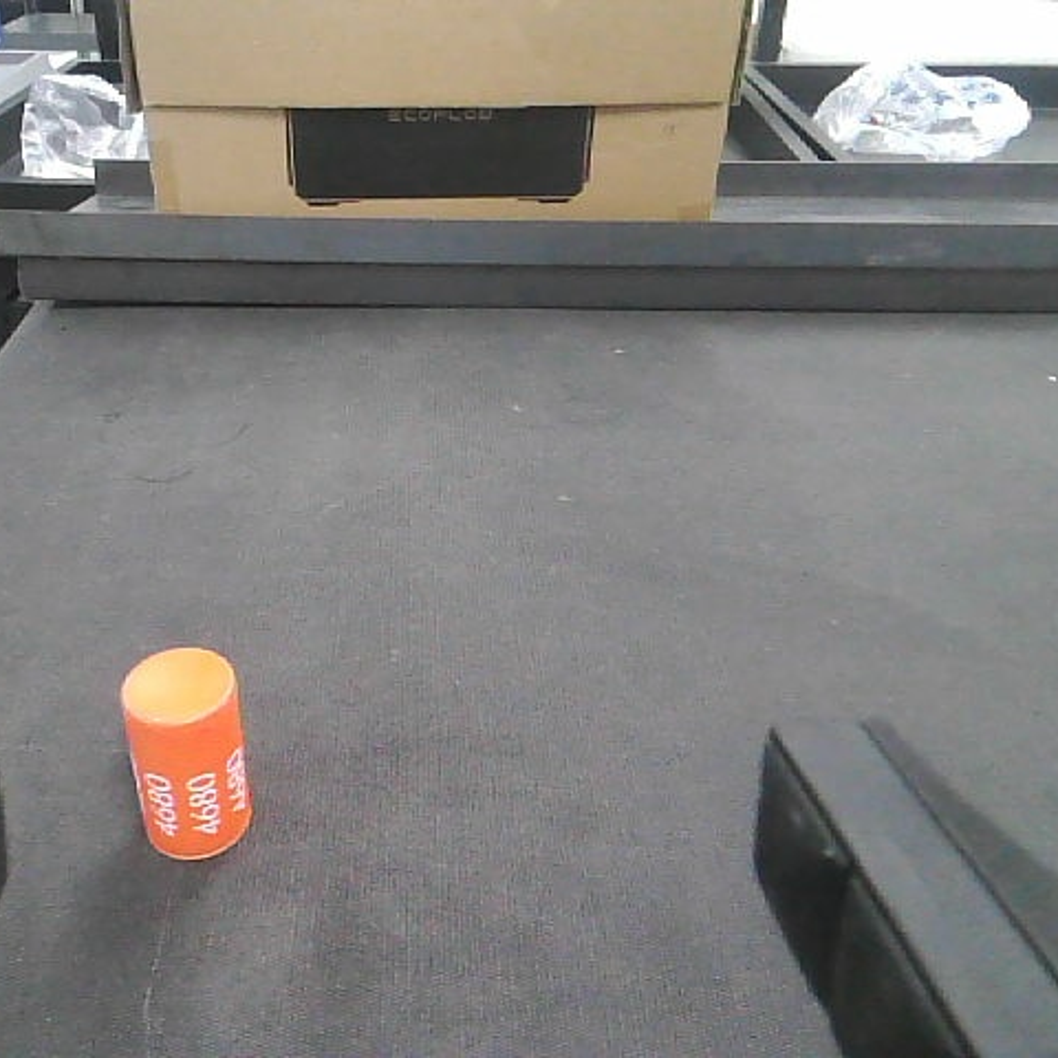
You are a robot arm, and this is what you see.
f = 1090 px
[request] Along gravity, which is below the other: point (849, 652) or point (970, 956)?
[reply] Point (849, 652).
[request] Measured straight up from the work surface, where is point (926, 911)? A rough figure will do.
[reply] About 31 cm.
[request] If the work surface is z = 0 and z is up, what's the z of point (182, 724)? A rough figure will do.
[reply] About 8 cm.
